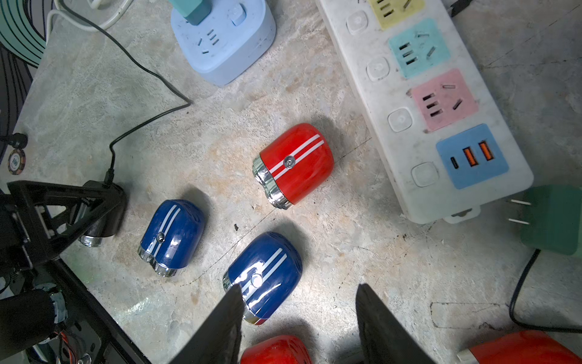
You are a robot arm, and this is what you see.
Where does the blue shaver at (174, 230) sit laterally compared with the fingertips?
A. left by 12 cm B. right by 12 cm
A
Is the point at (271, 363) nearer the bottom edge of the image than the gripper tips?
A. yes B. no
A
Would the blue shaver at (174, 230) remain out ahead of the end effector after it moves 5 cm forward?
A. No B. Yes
B
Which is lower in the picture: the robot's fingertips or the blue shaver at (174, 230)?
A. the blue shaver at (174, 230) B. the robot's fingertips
B
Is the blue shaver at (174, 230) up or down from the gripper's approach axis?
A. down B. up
A
